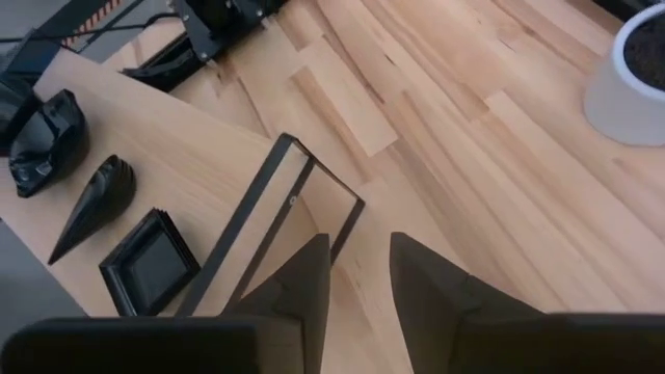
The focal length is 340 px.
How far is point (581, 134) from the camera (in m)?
0.328
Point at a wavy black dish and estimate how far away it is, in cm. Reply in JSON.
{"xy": [52, 143], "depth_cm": 31.7}
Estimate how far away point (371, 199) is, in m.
0.380
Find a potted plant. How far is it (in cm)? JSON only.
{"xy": [624, 98], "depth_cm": 27.2}
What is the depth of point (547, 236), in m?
0.312
